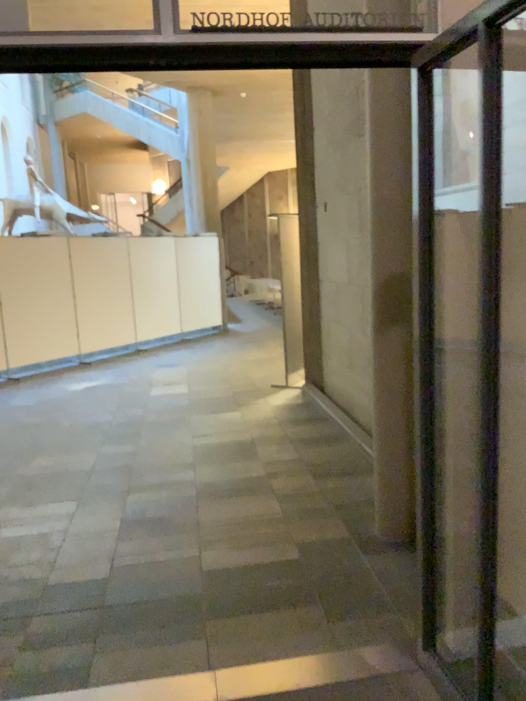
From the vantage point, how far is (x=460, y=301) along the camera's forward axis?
6.45 feet

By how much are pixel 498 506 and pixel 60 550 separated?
7.98 ft

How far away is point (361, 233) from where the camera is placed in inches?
189

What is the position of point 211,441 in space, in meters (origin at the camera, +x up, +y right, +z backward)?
(-0.82, -0.42, -4.91)

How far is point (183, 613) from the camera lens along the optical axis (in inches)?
101

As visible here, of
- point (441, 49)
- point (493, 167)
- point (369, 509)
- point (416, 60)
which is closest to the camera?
point (493, 167)

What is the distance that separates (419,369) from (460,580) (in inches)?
30.3

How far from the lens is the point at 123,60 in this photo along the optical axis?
180 cm

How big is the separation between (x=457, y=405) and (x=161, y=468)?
2.79 meters

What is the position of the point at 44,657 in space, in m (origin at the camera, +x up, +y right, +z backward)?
(-1.24, -0.86, -2.33)

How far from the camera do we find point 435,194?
2.00 meters

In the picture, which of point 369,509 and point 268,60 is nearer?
point 268,60

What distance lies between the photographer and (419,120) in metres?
1.93

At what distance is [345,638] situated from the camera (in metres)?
2.35

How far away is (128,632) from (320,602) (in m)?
0.83

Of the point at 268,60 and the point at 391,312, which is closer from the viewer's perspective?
the point at 268,60

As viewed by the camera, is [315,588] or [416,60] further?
[315,588]

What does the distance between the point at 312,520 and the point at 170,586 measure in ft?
3.14

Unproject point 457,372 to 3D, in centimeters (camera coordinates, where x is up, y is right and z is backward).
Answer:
(-10, 67, -202)

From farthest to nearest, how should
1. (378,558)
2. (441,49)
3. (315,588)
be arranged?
1. (378,558)
2. (315,588)
3. (441,49)

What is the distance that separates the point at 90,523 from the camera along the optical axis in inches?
138

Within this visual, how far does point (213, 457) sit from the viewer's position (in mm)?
4523

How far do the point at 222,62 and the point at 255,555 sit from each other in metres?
2.30
